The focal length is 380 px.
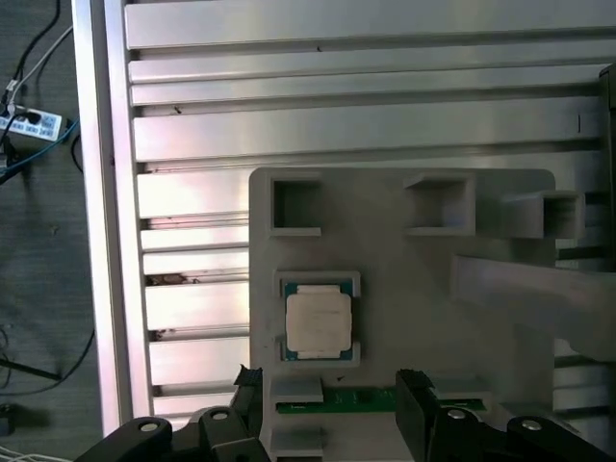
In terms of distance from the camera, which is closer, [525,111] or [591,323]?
[591,323]

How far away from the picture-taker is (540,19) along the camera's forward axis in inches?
10.72

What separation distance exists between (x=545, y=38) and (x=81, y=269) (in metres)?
1.173

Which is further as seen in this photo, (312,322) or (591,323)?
(312,322)

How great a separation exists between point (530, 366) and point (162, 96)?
0.327m

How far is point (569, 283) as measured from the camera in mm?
146

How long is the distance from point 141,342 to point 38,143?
1066mm

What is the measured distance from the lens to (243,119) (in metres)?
0.269

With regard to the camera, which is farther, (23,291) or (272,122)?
(23,291)

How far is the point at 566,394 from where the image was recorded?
28.0 cm

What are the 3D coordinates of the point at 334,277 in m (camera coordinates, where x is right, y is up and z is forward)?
(0.019, -0.027, 0.254)

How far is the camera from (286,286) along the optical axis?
9.96 inches

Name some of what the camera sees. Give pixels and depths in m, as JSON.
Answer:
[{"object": "cpu", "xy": [319, 319], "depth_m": 0.251}, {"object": "green strip", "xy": [367, 398], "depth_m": 0.255}]

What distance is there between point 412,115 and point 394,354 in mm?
171

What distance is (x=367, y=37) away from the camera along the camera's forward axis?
10.65 inches

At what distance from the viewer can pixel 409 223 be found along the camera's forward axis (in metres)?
0.266

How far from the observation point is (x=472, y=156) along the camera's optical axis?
27.4cm

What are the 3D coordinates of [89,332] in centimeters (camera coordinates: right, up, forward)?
(-62.3, -27.6, 108.7)
